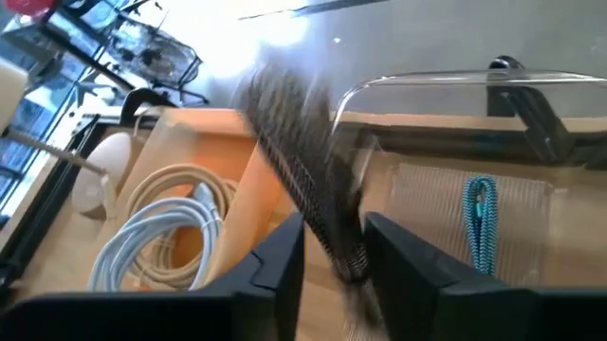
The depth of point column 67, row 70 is 2656 mm.
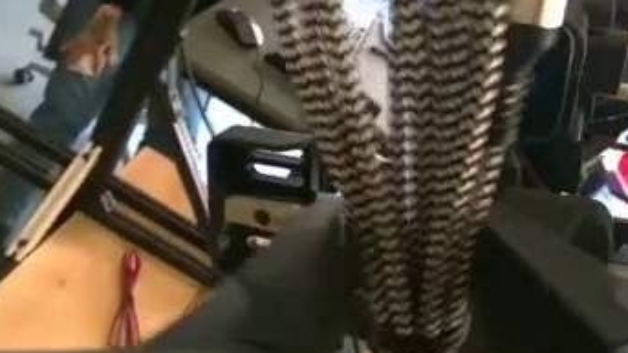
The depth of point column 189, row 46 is 1127 mm.
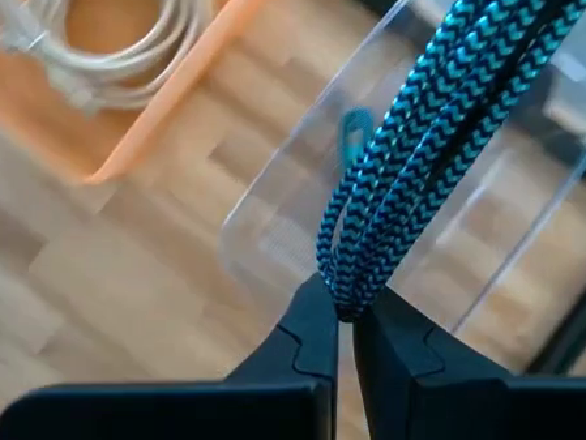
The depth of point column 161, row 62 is 338 mm.
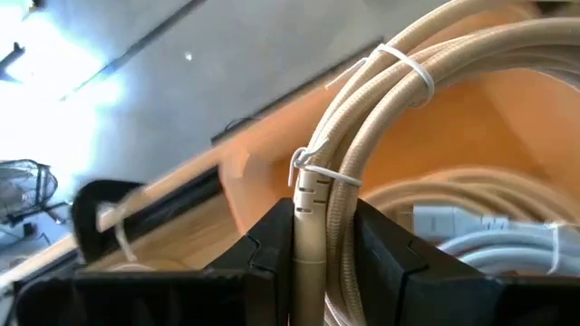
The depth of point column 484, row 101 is 195 mm.
